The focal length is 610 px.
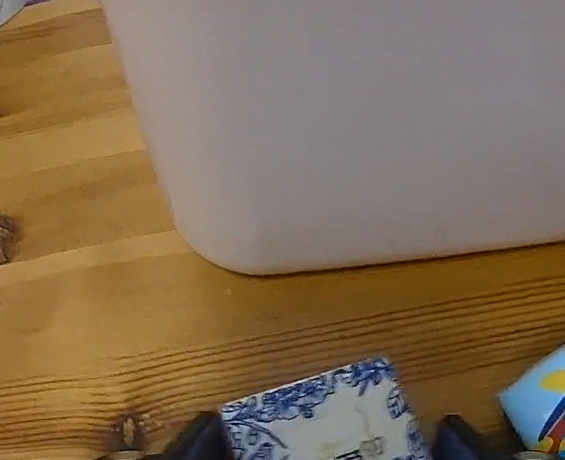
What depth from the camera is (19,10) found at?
1.154ft

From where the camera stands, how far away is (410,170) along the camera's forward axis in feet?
0.504

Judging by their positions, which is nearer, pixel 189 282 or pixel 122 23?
pixel 122 23

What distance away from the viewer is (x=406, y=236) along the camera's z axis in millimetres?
179

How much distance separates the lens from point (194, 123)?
0.460 feet

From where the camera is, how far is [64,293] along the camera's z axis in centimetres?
20.1

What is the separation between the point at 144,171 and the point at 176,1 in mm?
134

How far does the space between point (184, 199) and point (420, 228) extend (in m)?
0.069

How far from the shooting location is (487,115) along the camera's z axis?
0.138m

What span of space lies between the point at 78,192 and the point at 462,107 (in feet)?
0.519

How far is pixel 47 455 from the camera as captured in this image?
0.163 metres

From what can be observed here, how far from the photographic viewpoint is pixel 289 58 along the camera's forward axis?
0.122 meters

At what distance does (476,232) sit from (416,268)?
0.086 ft

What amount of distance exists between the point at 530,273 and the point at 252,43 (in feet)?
0.427

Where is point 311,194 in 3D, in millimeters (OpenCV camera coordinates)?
(7, -9, 159)

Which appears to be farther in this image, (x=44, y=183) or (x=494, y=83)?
(x=44, y=183)

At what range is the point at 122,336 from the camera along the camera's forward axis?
189 mm

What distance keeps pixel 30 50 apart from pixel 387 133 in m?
0.255

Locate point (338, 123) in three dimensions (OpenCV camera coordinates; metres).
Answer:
(0.013, -0.025, 0.139)

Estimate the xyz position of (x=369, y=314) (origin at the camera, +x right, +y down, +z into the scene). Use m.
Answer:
(0.027, 0.027, 0.189)

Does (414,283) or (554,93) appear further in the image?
(414,283)

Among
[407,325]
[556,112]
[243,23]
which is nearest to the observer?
[243,23]

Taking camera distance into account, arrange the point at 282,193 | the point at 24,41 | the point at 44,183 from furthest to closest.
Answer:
the point at 24,41 → the point at 44,183 → the point at 282,193
